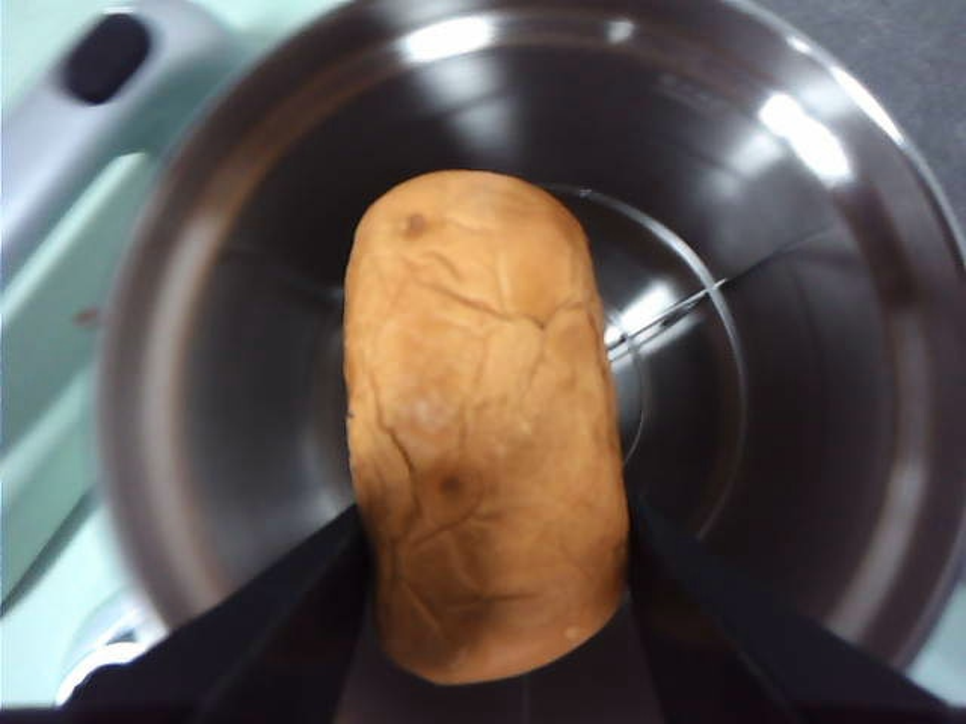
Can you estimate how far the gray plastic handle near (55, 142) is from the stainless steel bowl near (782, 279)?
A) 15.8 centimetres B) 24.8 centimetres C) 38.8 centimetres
A)
